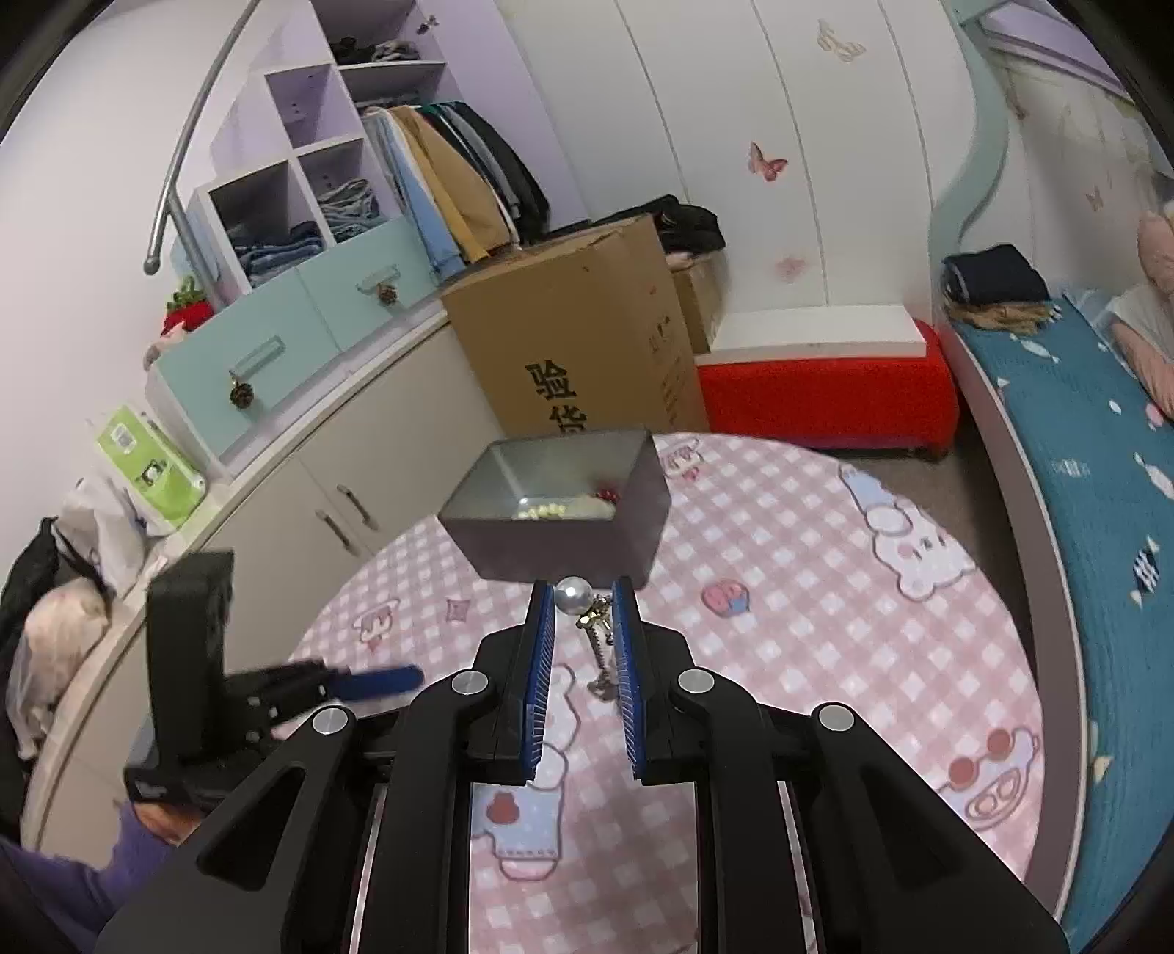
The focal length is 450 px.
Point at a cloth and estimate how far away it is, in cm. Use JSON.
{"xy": [475, 203], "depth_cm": 104.4}
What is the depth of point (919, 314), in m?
1.11
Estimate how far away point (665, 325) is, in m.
1.01
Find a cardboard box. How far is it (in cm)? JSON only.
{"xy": [572, 332], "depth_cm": 91.0}
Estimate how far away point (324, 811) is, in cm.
4.4
